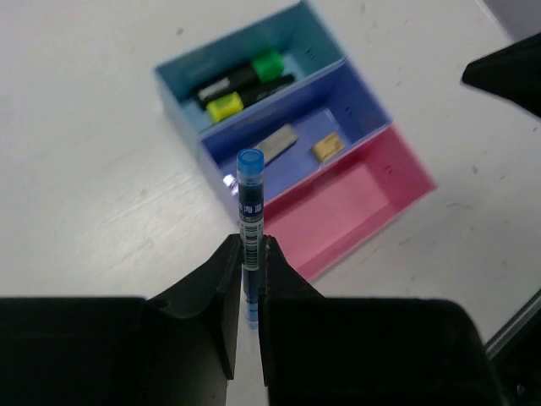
Depth estimate for pixel <165, 242>, please. Answer in centimeters. -> roughly 32.4 cm
depth from camera for pixel <325, 253>
Answer in centimeters. -> roughly 33.8 cm
What's the z-distance of pixel <26, 150> from the camera? Answer in centimeters. -> roughly 31.7 cm
So how far away from us is pixel <515, 282> in this picture? Answer in centimeters. -> roughly 38.7 cm
How far from pixel <515, 282> is pixel <325, 253>? Answer in centimeters. -> roughly 24.2 cm
